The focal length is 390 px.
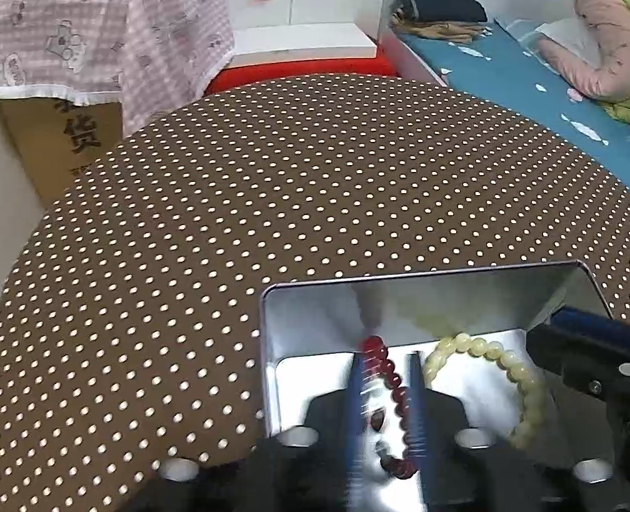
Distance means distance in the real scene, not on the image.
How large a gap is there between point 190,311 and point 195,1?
107.1cm

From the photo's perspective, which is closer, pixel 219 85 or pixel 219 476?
pixel 219 476

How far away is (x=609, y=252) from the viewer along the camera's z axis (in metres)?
0.24

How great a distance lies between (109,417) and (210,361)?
6.7 centimetres

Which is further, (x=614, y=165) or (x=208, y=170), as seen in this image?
(x=614, y=165)

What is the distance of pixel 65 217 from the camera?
259mm

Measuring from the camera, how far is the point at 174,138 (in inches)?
12.39

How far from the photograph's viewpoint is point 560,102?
3.306ft

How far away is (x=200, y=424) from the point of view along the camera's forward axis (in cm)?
17.1

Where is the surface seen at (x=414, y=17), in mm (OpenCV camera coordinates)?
(319, -871, 1180)

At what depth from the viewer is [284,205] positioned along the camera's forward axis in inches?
10.32

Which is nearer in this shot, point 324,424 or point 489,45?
point 324,424

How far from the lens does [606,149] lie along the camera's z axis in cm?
85.4

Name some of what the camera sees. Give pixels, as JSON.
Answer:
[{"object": "pale bracelet", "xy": [487, 355]}]

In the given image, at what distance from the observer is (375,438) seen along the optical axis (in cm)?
16.2

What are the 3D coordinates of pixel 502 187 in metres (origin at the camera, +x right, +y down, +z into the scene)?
(0.148, -0.056, 0.280)

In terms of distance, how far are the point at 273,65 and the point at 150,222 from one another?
1134mm

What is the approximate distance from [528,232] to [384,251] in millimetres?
113
